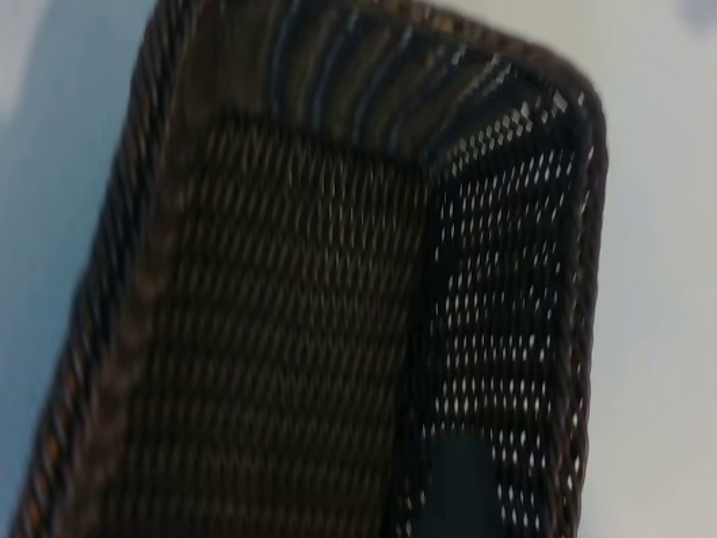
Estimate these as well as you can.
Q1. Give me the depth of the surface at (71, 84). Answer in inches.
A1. Maybe 13.8in.

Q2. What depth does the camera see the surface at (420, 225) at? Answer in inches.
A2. Somewhere near 15.7in.

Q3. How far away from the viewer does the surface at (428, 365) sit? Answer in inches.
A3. That's 14.6in.

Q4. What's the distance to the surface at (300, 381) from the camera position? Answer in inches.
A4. Somewhere near 14.2in.

